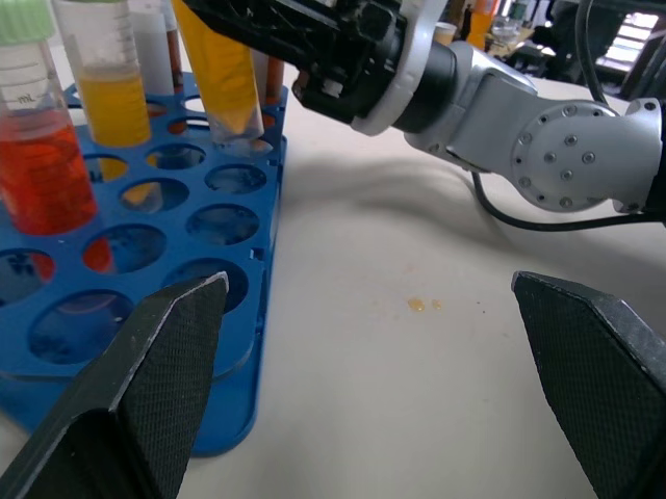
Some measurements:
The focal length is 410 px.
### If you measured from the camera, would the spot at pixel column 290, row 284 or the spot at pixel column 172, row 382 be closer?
spot at pixel column 172, row 382

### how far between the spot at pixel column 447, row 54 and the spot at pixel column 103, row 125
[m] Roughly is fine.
0.18

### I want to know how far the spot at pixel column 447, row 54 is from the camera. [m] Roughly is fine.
0.21

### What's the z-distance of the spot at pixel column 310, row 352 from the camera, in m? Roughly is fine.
0.17

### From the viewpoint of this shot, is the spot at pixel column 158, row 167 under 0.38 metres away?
yes

